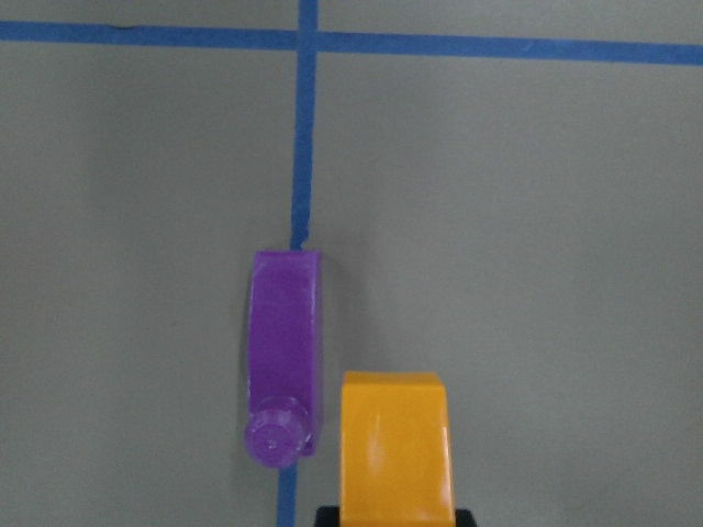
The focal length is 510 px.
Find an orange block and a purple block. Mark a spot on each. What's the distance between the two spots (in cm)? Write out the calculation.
Orange block: at (397, 450), depth ≈ 14.6 cm
Purple block: at (283, 350), depth ≈ 22.9 cm
Gap across the image ≈ 4.6 cm
Depth gap = 22.9 - 14.6 = 8.3 cm
Distance = √(gap across the image² + depth gap²) = √(4.6² + 8.3²) = 9.5 cm
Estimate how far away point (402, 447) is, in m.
0.146
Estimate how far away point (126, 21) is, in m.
0.259
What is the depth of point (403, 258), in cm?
26.3
